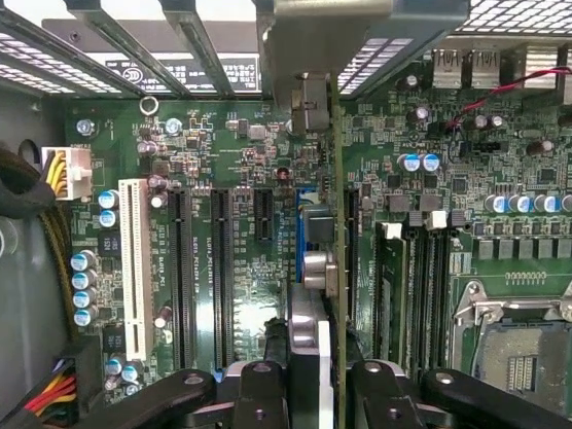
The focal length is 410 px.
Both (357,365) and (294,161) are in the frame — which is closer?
(357,365)

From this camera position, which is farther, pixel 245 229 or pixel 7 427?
pixel 245 229

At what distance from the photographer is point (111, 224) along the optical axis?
0.191 m

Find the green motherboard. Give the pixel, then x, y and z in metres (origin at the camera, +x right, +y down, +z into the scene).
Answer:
[216,164], at (-0.034, -0.025, 0.197)

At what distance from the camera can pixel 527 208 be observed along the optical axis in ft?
0.646

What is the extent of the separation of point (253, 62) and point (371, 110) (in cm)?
8.1

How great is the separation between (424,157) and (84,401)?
7.69 inches

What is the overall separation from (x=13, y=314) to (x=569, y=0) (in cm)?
23.4

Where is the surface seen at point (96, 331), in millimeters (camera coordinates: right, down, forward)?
(-95, 59, 203)

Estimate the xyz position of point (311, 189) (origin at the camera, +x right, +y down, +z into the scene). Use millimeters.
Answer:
(12, -12, 196)

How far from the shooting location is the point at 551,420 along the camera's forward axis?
83mm

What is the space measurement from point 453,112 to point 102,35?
16.2cm

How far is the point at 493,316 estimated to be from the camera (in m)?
0.205

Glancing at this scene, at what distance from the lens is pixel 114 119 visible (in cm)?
19.3

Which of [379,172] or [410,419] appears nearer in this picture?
[410,419]

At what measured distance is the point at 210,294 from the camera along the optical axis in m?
0.203

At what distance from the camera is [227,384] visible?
0.105 metres

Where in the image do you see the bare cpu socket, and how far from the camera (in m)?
[520,354], 0.212 m

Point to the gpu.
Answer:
[336, 297]

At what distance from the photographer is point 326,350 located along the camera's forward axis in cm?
11.1
